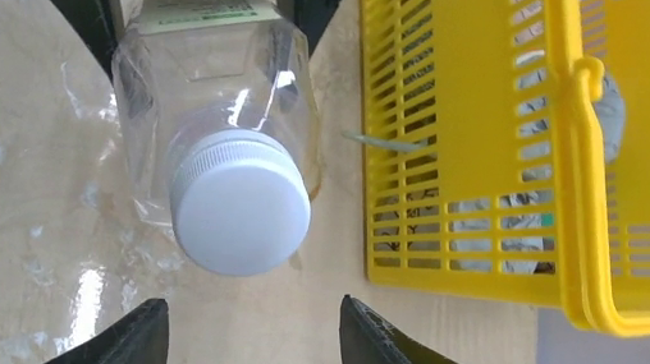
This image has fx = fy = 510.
How far from the tips of my gripper is the white ridged cap at pixel (238,210)?
Answer: Something like 30 mm.
